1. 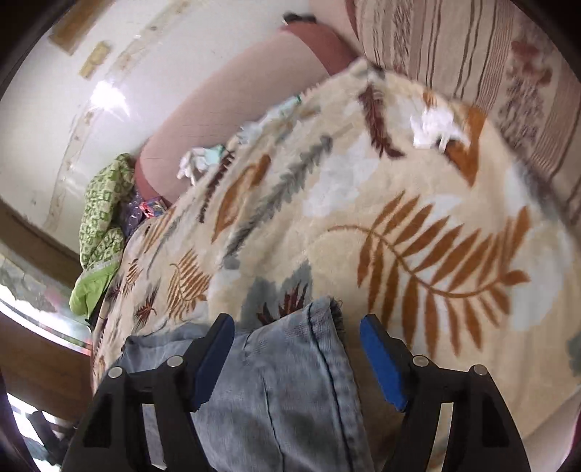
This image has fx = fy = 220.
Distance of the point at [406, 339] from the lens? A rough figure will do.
Depth: 13 cm.

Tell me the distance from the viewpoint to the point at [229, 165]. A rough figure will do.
Depth: 45 cm.

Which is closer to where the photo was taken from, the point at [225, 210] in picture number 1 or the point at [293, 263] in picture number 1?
Closer: the point at [293, 263] in picture number 1

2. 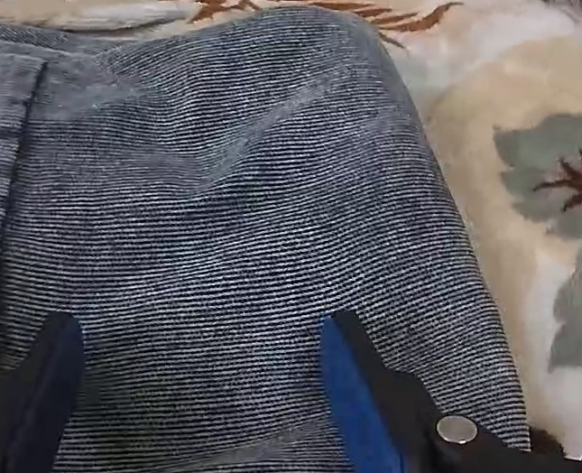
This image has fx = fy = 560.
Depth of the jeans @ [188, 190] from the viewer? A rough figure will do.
The jeans @ [188, 190] sits about 14 cm away.

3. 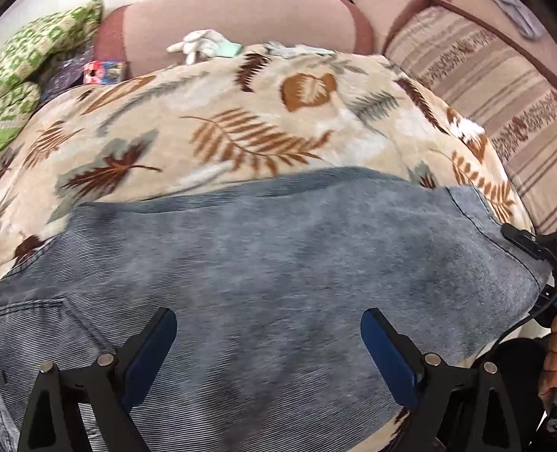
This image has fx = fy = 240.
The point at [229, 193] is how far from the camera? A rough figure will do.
Roughly 19 cm.

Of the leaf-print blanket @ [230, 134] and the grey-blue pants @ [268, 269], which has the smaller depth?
That would be the grey-blue pants.

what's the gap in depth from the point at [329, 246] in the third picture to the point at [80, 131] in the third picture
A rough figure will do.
Roughly 10 cm farther from the camera.

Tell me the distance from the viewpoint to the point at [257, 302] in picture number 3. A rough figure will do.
The camera is 14 cm from the point at [257, 302] in picture number 3.

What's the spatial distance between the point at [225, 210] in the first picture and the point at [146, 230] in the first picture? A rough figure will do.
Just about 46 cm.

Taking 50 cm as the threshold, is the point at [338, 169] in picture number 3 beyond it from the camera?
no

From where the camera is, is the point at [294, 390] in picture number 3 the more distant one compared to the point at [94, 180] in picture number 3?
no

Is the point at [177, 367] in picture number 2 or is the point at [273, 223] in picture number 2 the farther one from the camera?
The point at [273, 223] in picture number 2.

